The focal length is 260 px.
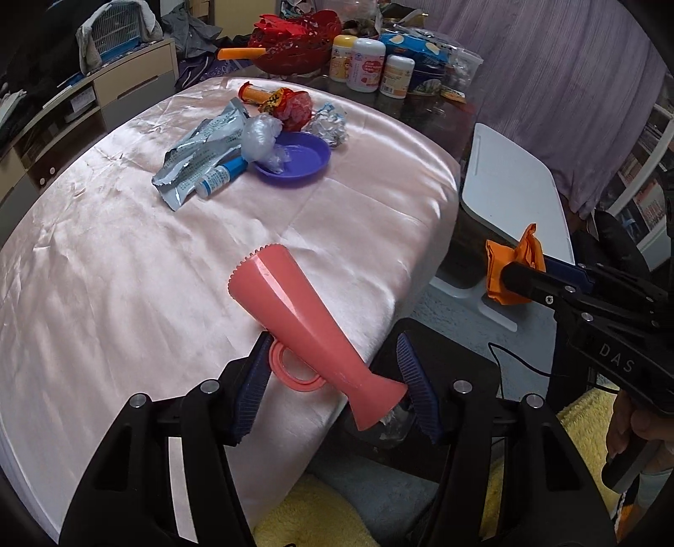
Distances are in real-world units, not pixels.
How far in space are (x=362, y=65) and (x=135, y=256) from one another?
445mm

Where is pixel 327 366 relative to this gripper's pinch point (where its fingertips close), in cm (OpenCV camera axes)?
(-0.4, 0.4, -2.9)

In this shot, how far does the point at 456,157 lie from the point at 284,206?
26.1cm

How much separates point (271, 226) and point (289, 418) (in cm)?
14.2

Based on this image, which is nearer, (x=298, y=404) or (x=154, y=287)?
(x=298, y=404)

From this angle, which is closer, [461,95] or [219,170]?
[219,170]

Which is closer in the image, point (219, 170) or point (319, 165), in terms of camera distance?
point (219, 170)

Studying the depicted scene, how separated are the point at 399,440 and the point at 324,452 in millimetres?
155

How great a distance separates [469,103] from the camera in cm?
49.9

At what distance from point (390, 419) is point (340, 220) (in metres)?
0.431

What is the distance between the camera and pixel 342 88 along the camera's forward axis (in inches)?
15.68

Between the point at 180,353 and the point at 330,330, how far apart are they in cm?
10.9

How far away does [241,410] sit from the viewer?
0.225 ft

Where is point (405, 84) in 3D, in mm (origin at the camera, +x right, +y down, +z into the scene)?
(125, -348, 380)

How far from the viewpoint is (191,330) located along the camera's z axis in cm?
14.9

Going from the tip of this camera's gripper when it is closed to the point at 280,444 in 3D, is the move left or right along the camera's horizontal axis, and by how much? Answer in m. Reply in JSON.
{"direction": "left", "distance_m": 0.033}

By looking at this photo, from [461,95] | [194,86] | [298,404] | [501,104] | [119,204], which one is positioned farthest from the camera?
[501,104]

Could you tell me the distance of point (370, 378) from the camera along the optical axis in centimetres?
9.8

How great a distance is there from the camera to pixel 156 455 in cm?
4.7

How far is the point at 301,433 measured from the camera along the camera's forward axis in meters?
0.128

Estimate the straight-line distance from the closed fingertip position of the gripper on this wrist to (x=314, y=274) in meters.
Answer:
0.064

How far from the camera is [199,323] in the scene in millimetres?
153

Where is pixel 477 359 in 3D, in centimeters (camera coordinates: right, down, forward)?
(20.5, 13.0, 32.8)

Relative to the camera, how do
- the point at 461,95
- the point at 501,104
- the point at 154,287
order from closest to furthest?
the point at 154,287 → the point at 461,95 → the point at 501,104

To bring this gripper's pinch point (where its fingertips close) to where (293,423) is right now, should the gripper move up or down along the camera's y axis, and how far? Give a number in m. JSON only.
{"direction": "down", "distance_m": 0.053}

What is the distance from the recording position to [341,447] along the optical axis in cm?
43.2

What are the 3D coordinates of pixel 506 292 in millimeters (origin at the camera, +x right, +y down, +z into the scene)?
(111, 14, 145)
